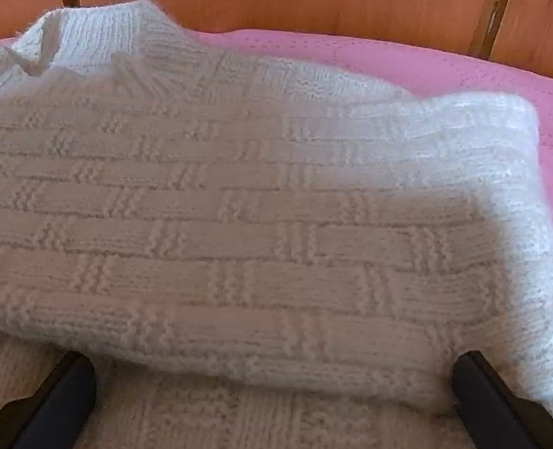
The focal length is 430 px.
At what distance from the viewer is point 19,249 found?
5.05 inches

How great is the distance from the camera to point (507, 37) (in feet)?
1.124

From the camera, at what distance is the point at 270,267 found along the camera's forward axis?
5.15 inches

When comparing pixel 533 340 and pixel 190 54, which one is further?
pixel 190 54

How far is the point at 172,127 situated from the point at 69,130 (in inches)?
1.94

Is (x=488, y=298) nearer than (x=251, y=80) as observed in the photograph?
Yes

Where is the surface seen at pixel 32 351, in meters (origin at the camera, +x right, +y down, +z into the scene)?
(-0.075, 0.039, 0.114)

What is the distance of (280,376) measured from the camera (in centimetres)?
10.8

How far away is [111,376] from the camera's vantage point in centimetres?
11.2

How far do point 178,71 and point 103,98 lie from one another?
44 millimetres

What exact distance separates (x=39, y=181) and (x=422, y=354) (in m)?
0.153

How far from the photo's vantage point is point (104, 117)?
0.188 m

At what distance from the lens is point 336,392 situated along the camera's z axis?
108 mm

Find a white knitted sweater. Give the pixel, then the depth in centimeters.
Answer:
[167,205], 14.9 centimeters

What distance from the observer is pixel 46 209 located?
143 mm

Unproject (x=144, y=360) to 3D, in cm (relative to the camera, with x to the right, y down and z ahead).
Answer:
(-3.5, 3.7, 10.9)

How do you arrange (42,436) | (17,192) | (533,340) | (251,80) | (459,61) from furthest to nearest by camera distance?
(459,61) → (251,80) → (17,192) → (533,340) → (42,436)

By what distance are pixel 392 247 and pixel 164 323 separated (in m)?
0.077
